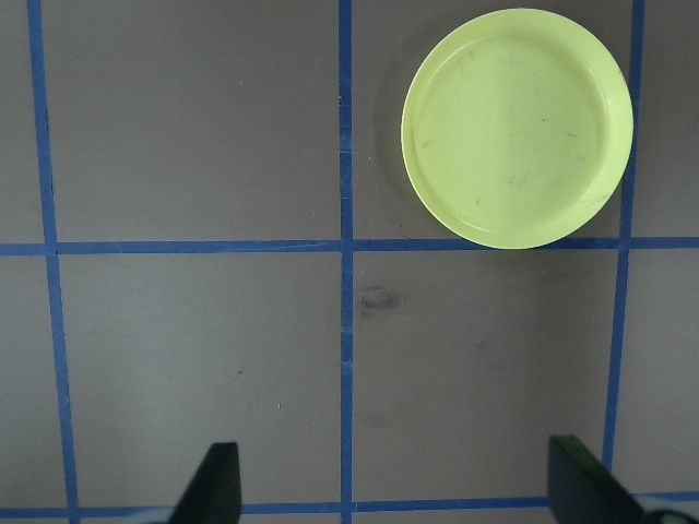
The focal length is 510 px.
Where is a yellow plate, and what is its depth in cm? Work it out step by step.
Position in the image: (518, 124)
Edge pixels: (408, 92), (625, 164)
Size in the image = sqrt((625 - 408)^2 + (164 - 92)^2) = 229 px
True size ≈ 18.4 cm
Distance = focal length * true size / size in the image = 510 * 18.4 / 229 = 41.0 cm
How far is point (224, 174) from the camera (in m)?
0.413
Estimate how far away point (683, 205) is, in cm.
42.9
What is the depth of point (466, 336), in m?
0.439
